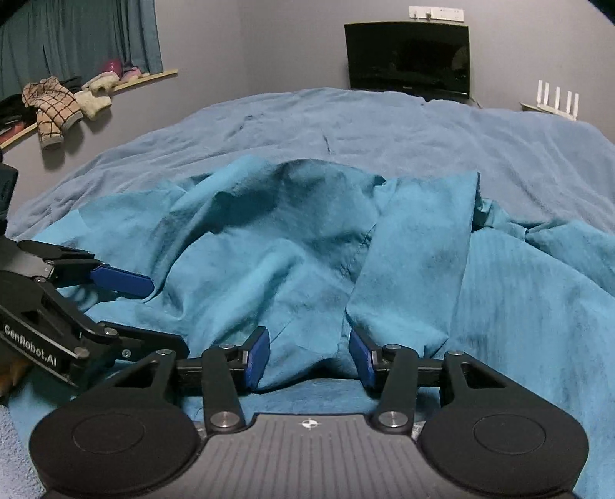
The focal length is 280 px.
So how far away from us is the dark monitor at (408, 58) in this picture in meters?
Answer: 1.22m
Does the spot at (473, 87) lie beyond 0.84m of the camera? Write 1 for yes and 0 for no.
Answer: 1
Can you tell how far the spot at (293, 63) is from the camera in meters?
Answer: 1.75m
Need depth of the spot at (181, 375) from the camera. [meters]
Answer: 0.08m
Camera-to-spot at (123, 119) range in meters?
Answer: 1.53m
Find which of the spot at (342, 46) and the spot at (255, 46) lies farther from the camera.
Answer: The spot at (255, 46)
